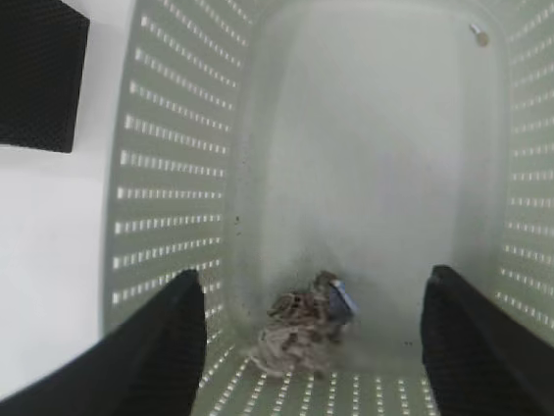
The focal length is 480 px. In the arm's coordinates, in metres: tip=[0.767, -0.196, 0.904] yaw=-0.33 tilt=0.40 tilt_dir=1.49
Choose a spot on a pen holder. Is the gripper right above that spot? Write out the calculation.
Pen holder: at (34, 72)
Where the gripper would land: (331, 224)
Offset right in the picture: about -0.129 m
Offset up in the picture: about 0.070 m
Picture right, in the arm's axes = (cos(yaw), sin(yaw)) = (cos(-0.33), sin(-0.33)) = (0.946, -0.324)
Picture up, in the arm's axes = (-sin(yaw), cos(yaw)) = (0.324, 0.946)
Move = offset right * picture right + offset up * picture up = -0.129 * (0.946, -0.324) + 0.070 * (0.324, 0.946) = (-0.099, 0.108) m
Target = tip + move = (0.767, -0.196) + (-0.099, 0.108) = (0.668, -0.088) m
Length of the move = sqrt((-0.099)^2 + 0.108^2) = 0.147 m
Lined up (within 0.02 m)? 0.147 >= 0.02, so no
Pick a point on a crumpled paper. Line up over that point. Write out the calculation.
Crumpled paper: at (301, 333)
Where the gripper would land: (331, 224)
Offset right in the picture: about -0.013 m
Offset up in the picture: about -0.048 m
Picture right, in the arm's axes = (cos(yaw), sin(yaw)) = (cos(-0.33), sin(-0.33)) = (0.946, -0.324)
Picture up, in the arm's axes = (-sin(yaw), cos(yaw)) = (0.324, 0.946)
Move = offset right * picture right + offset up * picture up = -0.013 * (0.946, -0.324) + (-0.048) * (0.324, 0.946) = (-0.028, -0.041) m
Target = tip + move = (0.767, -0.196) + (-0.028, -0.041) = (0.739, -0.237) m
Length of the move = sqrt((-0.028)^2 + (-0.041)^2) = 0.050 m
Lined up before moving (within 0.02 m)? 0.050 >= 0.02, so no
